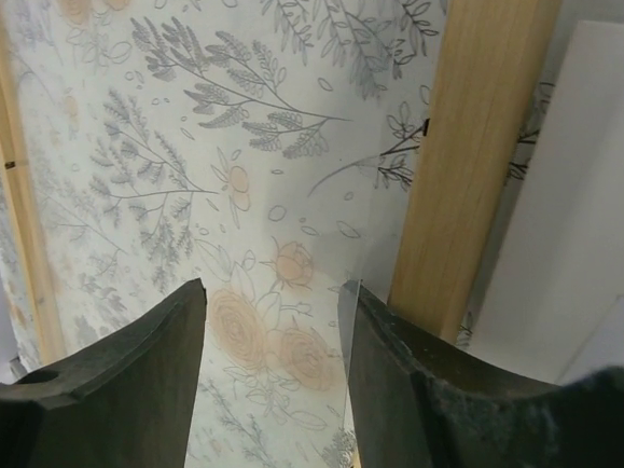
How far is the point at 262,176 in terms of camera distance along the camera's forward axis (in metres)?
0.166

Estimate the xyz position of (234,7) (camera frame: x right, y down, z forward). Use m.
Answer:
(-0.026, -0.074, 0.150)

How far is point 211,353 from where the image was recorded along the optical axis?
0.229 metres

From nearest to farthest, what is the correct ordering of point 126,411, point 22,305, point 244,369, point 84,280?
1. point 126,411
2. point 244,369
3. point 84,280
4. point 22,305

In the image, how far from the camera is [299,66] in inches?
5.54

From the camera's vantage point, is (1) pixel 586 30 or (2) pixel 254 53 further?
(2) pixel 254 53

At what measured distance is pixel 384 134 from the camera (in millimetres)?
130

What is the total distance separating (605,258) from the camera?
10.4cm

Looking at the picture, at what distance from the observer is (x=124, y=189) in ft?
0.775

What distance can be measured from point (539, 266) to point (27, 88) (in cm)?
30.6

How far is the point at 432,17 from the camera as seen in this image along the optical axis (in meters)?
0.112

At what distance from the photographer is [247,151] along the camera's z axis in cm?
16.7

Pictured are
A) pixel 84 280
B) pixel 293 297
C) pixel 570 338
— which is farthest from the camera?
pixel 84 280

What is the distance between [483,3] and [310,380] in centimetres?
14.1

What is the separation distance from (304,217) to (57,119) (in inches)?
7.63

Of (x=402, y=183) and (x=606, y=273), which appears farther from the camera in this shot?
(x=402, y=183)

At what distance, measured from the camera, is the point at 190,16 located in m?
0.165

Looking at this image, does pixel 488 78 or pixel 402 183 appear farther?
pixel 402 183

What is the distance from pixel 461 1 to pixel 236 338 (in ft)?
0.530

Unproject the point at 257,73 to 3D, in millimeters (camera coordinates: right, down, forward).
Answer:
(-18, -53, 153)

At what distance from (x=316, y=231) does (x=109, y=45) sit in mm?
135

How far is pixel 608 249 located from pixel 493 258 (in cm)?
2.5

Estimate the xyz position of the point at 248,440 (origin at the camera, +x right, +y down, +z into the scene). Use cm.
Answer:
(-3.2, 10.4, 23.2)
